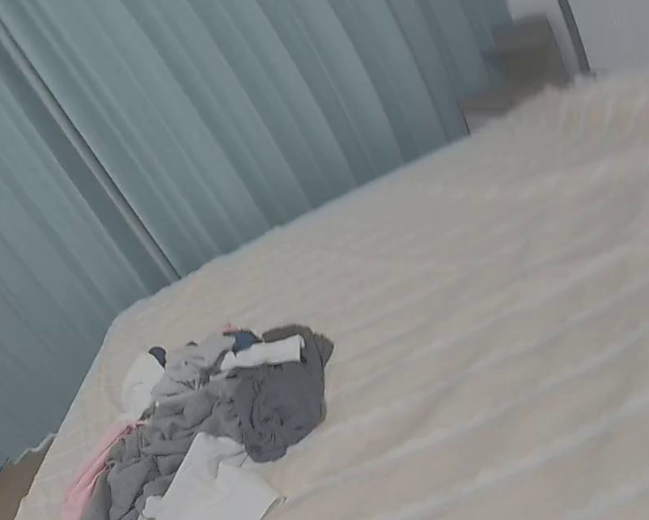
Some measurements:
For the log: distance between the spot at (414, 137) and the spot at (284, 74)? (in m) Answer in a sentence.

The segment joining the spot at (414, 137) and the spot at (284, 74) has a length of 0.55 m.

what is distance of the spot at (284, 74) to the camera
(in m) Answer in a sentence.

The spot at (284, 74) lies at roughly 1.50 m from the camera.

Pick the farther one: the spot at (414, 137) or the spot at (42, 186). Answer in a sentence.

Between the spot at (42, 186) and the spot at (414, 137), the one that lies farther from the camera is the spot at (414, 137).

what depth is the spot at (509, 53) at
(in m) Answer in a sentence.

Looking through the camera, the spot at (509, 53) is about 1.63 m away.

